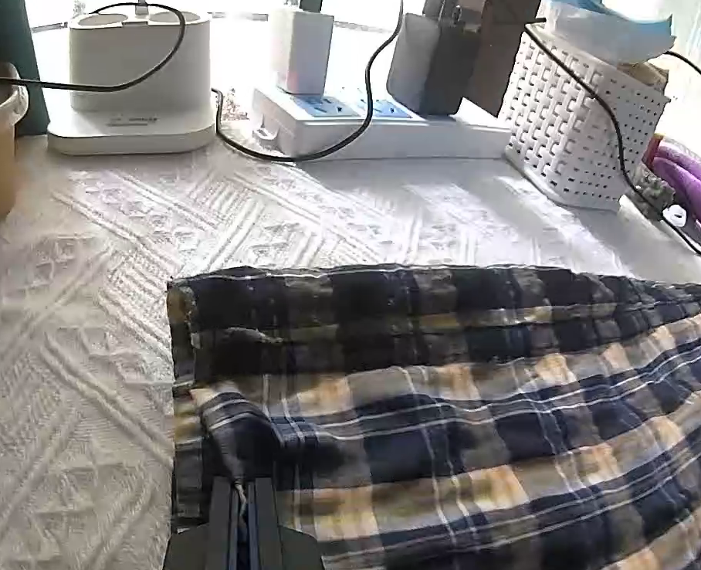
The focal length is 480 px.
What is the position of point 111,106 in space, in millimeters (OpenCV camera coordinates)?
(-134, -114, 246)

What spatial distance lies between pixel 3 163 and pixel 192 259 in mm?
99

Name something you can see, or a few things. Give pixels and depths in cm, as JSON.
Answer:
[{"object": "white textured tablecloth", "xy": [31, 355], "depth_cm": 13.0}, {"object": "white lattice basket", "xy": [578, 108], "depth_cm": 28.6}, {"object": "plaid pants", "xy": [516, 447], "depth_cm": 14.3}]

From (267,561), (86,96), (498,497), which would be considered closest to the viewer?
(267,561)

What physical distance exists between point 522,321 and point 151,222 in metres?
0.161

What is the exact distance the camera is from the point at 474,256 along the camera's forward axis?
24.1 centimetres

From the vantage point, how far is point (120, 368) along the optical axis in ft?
0.450

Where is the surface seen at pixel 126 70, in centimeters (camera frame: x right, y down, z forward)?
(-12.0, -13.2, 23.7)

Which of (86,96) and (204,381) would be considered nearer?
(204,381)

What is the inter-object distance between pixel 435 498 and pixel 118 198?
0.187 metres

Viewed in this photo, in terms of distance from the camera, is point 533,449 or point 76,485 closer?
point 76,485

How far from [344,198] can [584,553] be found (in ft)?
0.644

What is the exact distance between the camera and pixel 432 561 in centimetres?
10.9

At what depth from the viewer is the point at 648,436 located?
6.23 inches

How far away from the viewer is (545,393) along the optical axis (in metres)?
0.163

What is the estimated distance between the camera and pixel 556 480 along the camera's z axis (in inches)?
5.37

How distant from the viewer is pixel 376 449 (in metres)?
0.131

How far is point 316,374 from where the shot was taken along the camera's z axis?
0.146m
